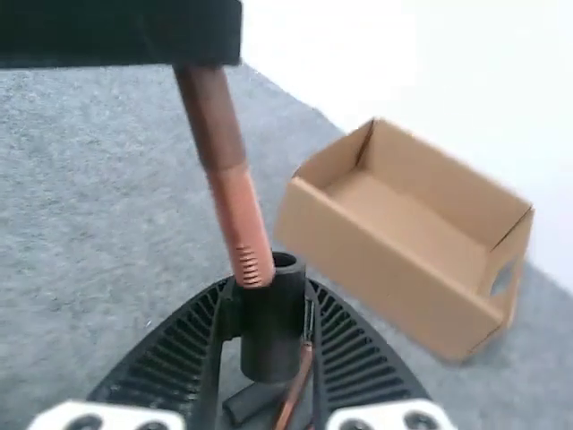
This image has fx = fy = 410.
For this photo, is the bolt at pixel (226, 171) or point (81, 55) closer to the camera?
point (81, 55)
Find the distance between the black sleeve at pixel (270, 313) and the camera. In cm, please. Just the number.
12.0
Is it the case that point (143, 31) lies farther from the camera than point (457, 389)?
no
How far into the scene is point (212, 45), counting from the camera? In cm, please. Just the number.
8.7
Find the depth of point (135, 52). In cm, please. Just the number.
7.8
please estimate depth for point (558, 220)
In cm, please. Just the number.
43.1
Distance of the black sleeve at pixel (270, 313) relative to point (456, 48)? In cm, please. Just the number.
41.6
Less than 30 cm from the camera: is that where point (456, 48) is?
no
